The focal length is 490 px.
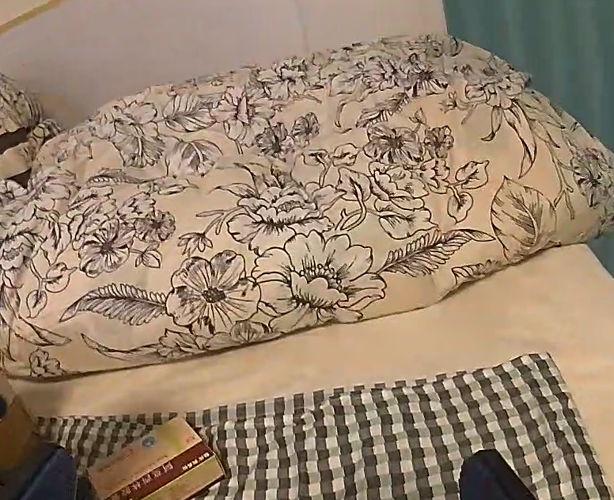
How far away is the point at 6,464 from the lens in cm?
35.0

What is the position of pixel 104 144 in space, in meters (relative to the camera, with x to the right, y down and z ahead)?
(-0.294, -0.162, 0.669)

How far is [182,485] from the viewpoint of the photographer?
35.2cm

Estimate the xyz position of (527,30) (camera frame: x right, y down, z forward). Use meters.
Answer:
(0.553, -0.560, 1.051)

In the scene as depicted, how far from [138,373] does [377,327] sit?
281 millimetres

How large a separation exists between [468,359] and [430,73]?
16.64 inches

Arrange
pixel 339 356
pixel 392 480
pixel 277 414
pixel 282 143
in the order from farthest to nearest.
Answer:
pixel 282 143, pixel 339 356, pixel 277 414, pixel 392 480

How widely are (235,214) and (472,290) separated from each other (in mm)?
286

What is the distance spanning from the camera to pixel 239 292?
0.512 m

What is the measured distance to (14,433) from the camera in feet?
1.228

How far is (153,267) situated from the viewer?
52.6 cm

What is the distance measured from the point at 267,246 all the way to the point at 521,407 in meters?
0.304

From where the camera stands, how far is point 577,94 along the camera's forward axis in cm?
110.5

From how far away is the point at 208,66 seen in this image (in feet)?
3.708

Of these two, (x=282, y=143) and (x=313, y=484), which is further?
(x=282, y=143)

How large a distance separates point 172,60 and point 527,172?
2.980 feet

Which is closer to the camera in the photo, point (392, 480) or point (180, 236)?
point (392, 480)

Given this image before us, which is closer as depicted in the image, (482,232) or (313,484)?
(313,484)

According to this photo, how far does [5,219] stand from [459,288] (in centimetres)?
59.2

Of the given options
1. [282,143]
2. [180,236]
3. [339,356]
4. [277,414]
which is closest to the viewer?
[277,414]

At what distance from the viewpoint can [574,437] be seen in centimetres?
31.2

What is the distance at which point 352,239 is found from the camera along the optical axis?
0.520 meters

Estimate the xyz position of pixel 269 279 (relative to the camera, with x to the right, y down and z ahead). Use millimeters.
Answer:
(-39, 31, 512)
